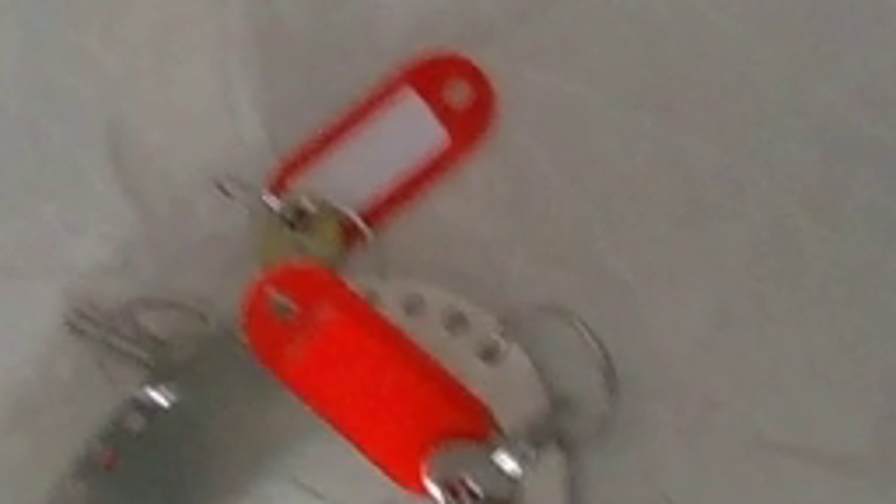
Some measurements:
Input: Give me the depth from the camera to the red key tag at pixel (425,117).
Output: 25.3 cm
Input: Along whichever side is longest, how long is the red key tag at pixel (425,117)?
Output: 3.7 cm
